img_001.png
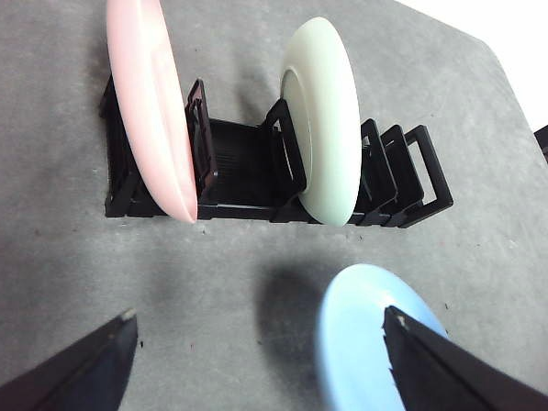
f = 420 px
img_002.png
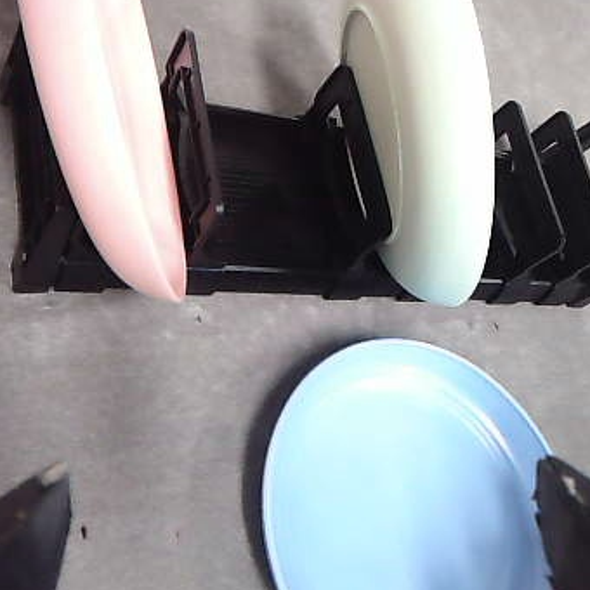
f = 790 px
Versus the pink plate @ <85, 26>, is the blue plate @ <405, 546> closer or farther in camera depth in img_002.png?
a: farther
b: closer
a
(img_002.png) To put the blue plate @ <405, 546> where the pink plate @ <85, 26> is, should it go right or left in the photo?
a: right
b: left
b
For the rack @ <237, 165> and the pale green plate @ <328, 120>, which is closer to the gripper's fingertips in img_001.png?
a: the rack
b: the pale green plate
b
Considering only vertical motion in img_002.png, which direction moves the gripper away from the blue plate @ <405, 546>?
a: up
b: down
a
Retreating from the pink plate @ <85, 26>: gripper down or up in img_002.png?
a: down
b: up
a
